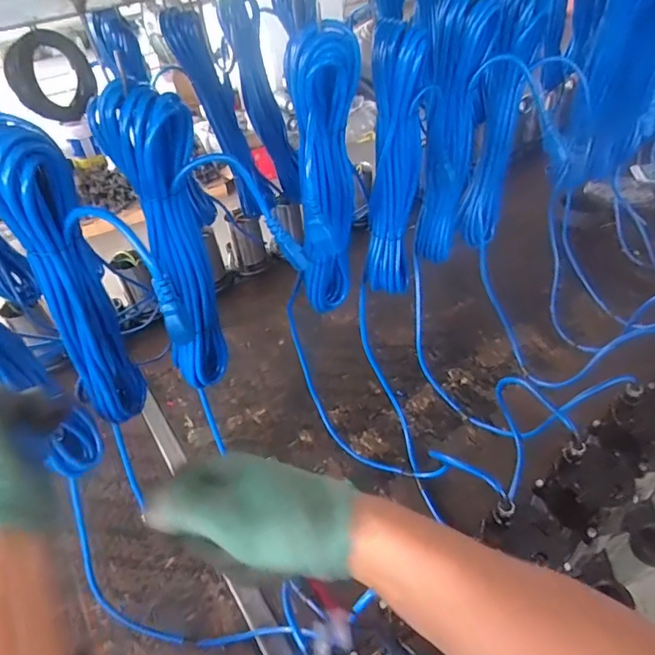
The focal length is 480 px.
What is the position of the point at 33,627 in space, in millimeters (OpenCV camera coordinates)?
(-160, 163, 261)

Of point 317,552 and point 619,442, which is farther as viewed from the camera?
point 619,442

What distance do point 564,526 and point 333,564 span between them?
40.3 centimetres

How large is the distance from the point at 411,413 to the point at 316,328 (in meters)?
0.327

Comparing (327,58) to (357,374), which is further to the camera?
(357,374)

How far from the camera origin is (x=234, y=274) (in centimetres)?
137.6

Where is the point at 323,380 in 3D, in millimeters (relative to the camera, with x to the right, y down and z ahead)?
(-9, 116, 1049)

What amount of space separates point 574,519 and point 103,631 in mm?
681

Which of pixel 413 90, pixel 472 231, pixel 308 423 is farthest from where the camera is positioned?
pixel 308 423

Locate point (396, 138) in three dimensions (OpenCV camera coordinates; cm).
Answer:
(8.3, -22.7, 57.5)

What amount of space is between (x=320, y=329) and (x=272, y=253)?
0.353 meters

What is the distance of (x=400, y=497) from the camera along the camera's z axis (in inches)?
32.74

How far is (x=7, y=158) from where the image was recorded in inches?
13.39

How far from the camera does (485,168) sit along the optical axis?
709mm

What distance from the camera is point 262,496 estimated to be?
279mm

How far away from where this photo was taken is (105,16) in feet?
2.172

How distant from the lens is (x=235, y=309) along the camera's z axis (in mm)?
1408

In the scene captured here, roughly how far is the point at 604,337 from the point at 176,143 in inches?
45.15

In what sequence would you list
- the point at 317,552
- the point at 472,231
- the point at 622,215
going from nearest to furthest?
the point at 317,552, the point at 472,231, the point at 622,215

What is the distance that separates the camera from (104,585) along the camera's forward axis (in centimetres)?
76.6

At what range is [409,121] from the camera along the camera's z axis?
56.3cm

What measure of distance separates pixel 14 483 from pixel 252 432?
683 millimetres

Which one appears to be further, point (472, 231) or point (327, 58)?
point (472, 231)
